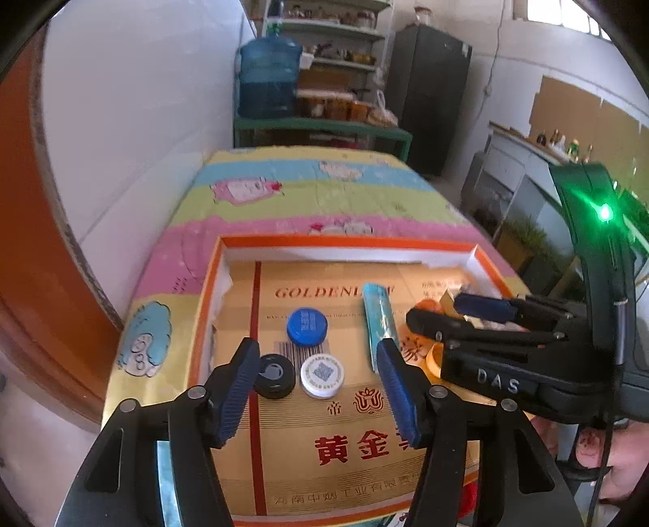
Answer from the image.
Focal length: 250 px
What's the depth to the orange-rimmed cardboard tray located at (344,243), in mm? 248 millimetres.
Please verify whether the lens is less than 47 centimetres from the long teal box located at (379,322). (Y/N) Y.
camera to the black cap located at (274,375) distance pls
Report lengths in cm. 14.9 centimetres.
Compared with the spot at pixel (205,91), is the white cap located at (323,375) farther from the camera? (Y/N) N.
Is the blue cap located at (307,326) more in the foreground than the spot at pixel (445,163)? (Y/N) Y.
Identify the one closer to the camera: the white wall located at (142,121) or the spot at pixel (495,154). The white wall located at (142,121).
